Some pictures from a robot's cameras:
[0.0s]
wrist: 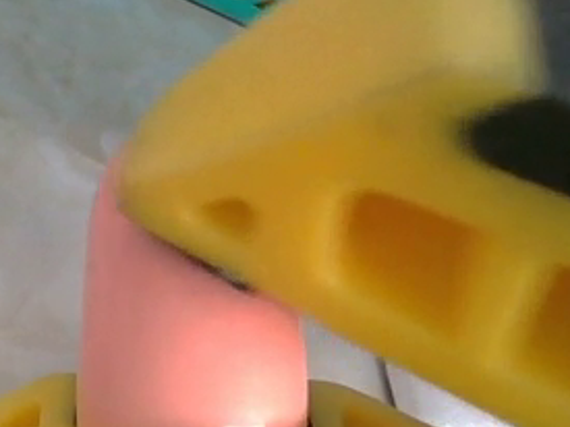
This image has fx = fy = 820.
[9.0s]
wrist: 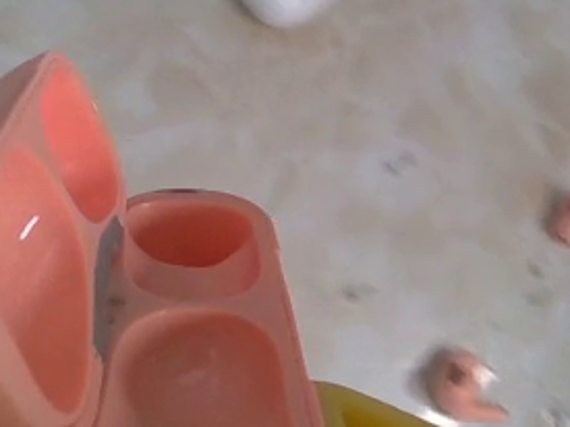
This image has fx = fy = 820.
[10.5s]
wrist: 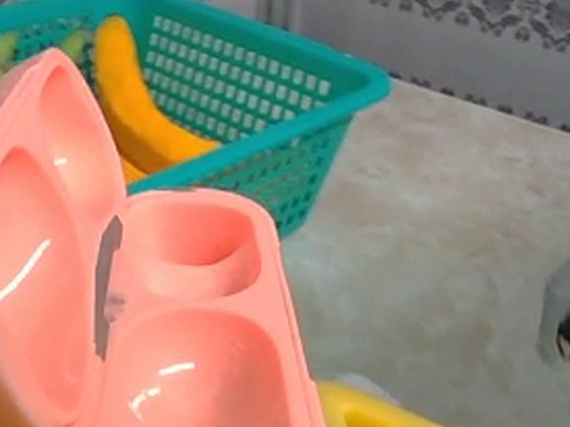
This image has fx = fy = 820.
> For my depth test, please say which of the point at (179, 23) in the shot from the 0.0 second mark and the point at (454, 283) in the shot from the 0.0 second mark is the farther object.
the point at (179, 23) in the shot from the 0.0 second mark
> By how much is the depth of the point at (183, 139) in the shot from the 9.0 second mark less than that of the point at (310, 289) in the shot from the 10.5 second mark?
0.191 m
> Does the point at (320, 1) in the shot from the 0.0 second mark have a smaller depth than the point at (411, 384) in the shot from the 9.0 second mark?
yep
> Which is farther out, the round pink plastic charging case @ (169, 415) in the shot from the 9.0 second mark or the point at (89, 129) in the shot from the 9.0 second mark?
the point at (89, 129) in the shot from the 9.0 second mark
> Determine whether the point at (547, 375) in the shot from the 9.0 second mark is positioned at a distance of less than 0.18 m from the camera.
nope
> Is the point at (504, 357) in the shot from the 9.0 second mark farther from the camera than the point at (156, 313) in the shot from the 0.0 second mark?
yep
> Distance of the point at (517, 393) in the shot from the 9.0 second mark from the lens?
about 0.324 m
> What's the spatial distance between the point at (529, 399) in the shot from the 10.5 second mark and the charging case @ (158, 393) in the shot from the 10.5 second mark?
about 0.378 m
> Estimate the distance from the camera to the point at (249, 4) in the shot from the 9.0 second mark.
about 0.297 m
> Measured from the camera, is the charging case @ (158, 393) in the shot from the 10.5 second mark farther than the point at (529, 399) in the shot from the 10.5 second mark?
nope
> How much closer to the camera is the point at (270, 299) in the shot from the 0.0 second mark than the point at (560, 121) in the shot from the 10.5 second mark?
0.709 m
